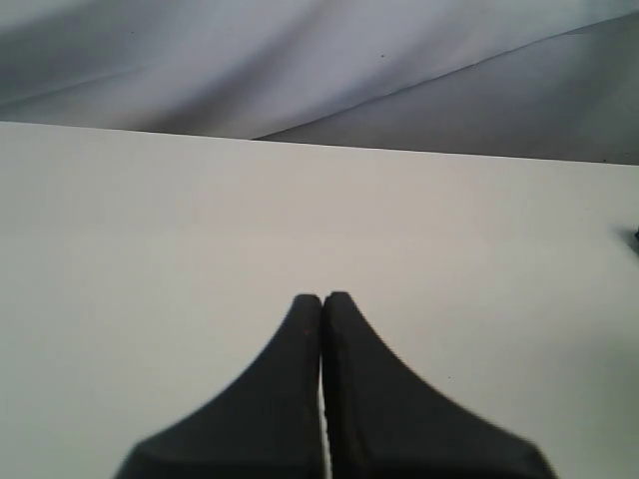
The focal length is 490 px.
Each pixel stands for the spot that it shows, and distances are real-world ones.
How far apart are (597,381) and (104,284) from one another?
1.279 ft

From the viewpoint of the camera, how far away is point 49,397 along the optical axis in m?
0.315

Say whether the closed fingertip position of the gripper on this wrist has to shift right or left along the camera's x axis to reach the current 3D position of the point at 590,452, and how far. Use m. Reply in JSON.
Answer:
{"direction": "right", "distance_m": 0.172}

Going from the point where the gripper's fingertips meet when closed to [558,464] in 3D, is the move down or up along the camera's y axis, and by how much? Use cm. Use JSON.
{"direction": "down", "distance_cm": 12.1}

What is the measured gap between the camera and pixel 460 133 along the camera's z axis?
99.2 cm

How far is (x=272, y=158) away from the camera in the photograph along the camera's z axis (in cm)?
64.0

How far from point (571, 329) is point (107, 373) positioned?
14.21 inches

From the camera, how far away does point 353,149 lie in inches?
27.06

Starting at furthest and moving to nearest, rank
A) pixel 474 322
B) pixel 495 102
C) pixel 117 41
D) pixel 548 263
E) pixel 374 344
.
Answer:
pixel 495 102 > pixel 117 41 > pixel 548 263 > pixel 474 322 > pixel 374 344

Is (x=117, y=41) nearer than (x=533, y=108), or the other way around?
(x=117, y=41)

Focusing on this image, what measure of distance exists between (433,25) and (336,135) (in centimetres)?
26.5

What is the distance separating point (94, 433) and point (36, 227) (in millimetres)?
244

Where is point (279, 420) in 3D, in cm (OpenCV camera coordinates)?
(-0.5, 2.6, 6.4)

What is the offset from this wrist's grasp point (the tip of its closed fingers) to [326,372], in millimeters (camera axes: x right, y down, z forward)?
(0, 0, -18)

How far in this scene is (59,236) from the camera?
1.500ft

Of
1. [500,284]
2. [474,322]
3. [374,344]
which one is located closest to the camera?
[374,344]

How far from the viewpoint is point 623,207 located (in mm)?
608

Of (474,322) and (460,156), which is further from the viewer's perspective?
(460,156)

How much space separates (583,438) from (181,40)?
832mm

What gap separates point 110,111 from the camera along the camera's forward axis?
37.35 inches

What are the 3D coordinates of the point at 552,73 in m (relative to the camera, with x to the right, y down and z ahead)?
(0.441, -0.271, 0.931)

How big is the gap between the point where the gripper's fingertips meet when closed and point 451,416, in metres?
0.057

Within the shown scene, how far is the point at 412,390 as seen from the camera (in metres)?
0.074

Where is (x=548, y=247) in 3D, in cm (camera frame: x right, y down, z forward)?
(24.0, 3.2, 51.5)

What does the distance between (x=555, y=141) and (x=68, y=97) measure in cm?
95.9

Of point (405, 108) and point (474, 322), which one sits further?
point (405, 108)

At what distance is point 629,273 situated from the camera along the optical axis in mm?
487
